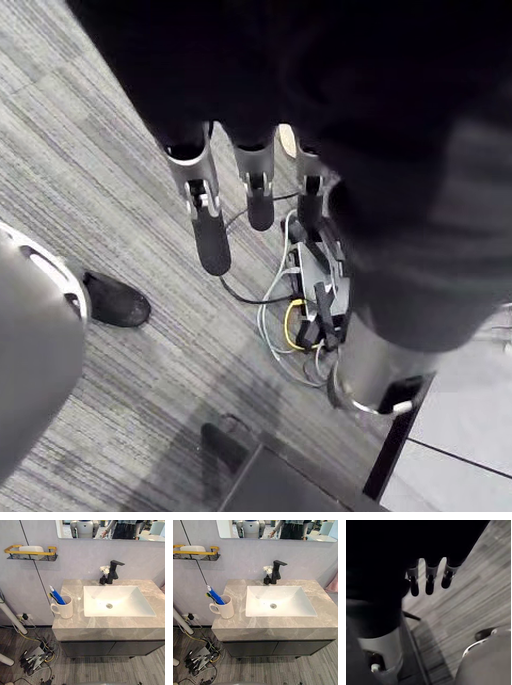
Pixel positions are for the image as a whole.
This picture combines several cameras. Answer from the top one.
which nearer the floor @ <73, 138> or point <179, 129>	point <179, 129>
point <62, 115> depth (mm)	576
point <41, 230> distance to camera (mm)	526
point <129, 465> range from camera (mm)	519
